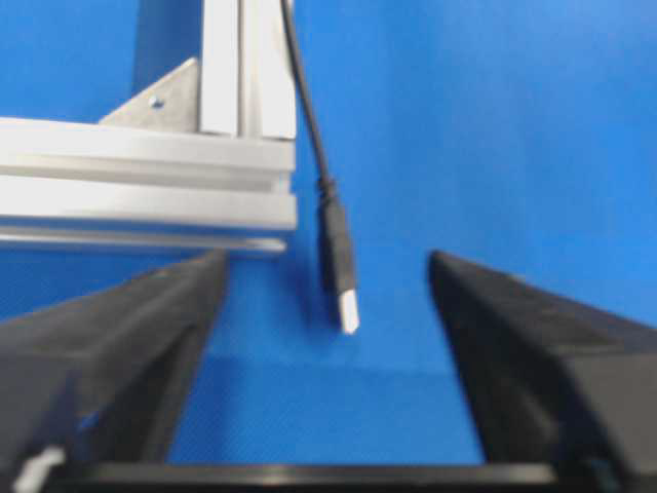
Query: Depth of the plug from the viewer? In cm, please. Format: JSON
Result: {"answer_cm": 19.7}
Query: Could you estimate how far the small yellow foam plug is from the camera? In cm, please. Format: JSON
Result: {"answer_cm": null}
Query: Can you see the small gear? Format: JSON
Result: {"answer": false}
